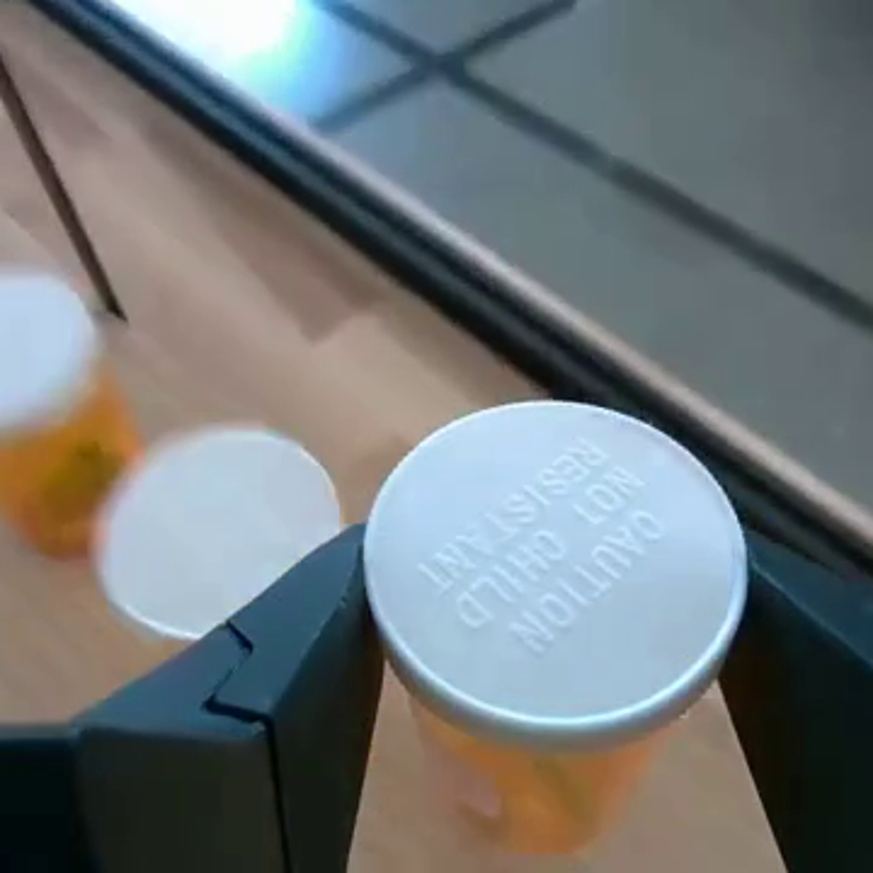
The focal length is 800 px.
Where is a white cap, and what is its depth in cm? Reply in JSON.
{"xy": [556, 561], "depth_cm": 9.2}
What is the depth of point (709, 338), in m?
1.436
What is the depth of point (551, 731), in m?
0.082
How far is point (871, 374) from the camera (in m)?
1.400
